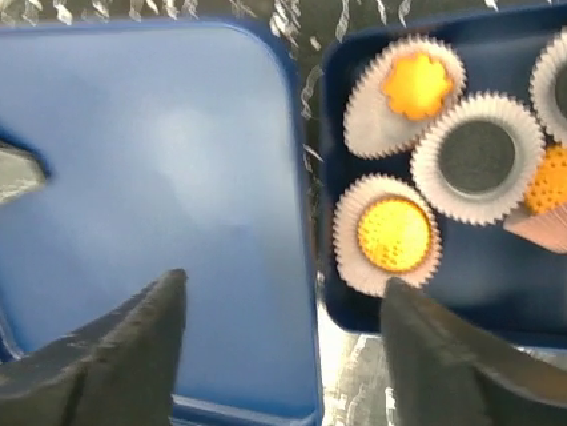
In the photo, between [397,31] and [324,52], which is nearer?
[397,31]

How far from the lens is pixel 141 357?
103mm

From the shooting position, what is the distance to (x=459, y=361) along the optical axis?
0.277 feet

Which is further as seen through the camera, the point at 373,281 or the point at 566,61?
the point at 373,281

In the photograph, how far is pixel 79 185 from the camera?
0.685ft

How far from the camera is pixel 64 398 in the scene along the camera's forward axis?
0.224ft

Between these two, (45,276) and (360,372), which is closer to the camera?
(45,276)

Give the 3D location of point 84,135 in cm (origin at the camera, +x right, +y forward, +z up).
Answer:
(-7.5, 19.6, 2.9)

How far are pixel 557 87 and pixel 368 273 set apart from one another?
0.530 ft

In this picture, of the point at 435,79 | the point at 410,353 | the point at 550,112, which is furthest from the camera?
the point at 435,79

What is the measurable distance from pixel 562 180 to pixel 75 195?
26.6cm

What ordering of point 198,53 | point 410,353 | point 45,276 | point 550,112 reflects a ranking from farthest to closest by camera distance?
point 550,112
point 45,276
point 198,53
point 410,353

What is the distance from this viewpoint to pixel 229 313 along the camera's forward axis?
207mm

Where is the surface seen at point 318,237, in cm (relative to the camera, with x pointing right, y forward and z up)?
(2.6, 38.9, -1.8)

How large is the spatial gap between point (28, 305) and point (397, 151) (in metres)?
0.23

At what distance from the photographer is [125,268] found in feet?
0.72

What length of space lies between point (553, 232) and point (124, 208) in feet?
0.72

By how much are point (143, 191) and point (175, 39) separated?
0.06m

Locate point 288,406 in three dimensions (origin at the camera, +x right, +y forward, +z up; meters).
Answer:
(0.002, 0.213, -0.079)

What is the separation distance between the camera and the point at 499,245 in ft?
1.07

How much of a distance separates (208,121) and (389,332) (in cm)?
9.0

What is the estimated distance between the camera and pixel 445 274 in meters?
0.34

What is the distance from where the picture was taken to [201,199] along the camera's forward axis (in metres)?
0.19
